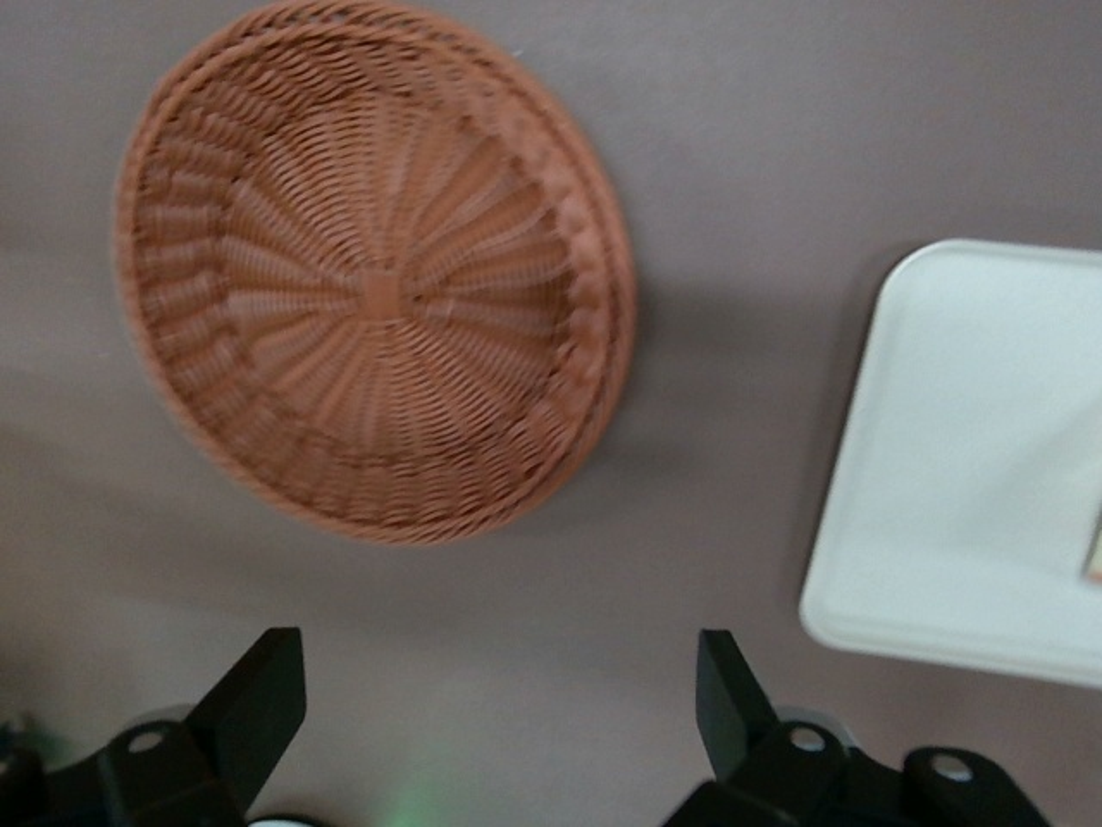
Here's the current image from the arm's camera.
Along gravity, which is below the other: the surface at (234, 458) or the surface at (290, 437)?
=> surface at (290, 437)
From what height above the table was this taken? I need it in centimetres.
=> 39.6
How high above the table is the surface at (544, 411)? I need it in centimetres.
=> 2.7
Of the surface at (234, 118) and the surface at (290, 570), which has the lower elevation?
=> surface at (290, 570)
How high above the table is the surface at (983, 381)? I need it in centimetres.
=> 0.0
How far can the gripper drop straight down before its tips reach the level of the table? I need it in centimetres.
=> 26.5
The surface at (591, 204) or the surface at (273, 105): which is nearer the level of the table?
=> surface at (273, 105)
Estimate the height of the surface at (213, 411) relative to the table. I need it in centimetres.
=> 4.1
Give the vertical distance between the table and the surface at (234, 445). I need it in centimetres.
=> 4.5
